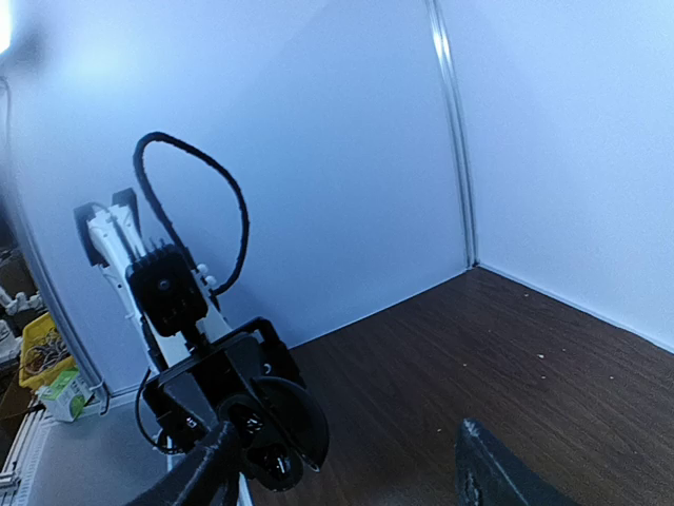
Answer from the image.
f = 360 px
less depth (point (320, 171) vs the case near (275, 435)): case near (275, 435)
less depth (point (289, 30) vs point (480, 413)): point (480, 413)
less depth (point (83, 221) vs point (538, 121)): point (83, 221)
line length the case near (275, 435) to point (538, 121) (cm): 75.0
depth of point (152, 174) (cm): 61.2
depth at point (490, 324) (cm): 68.2
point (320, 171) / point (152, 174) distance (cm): 35.0
